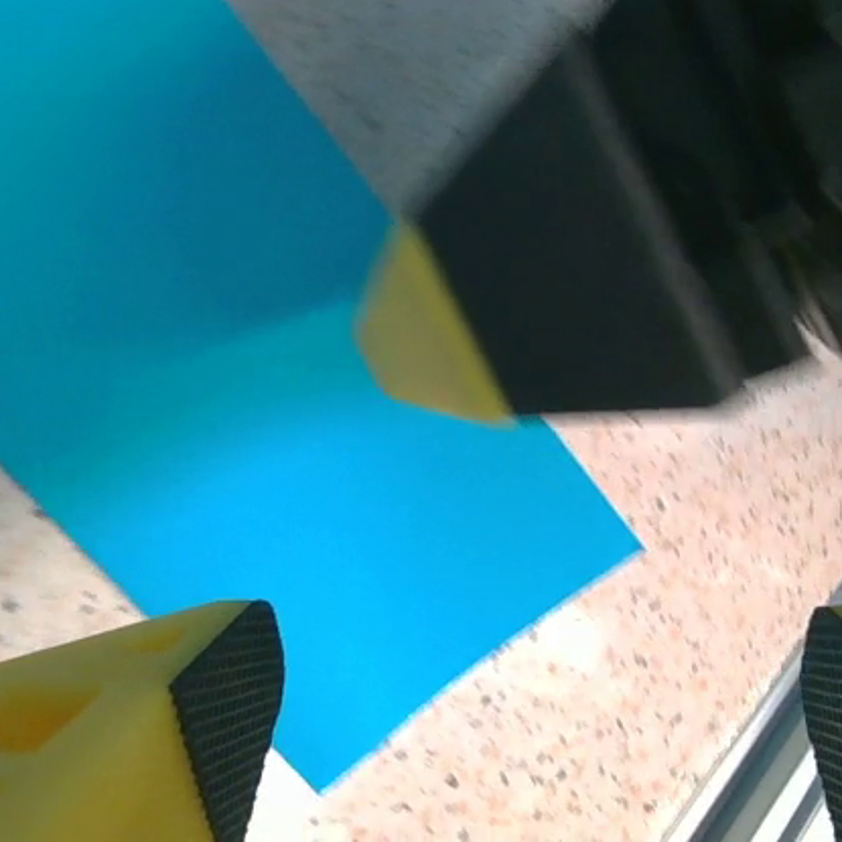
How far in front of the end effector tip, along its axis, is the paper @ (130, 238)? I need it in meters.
0.107 meters.

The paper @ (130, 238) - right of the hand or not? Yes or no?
No.

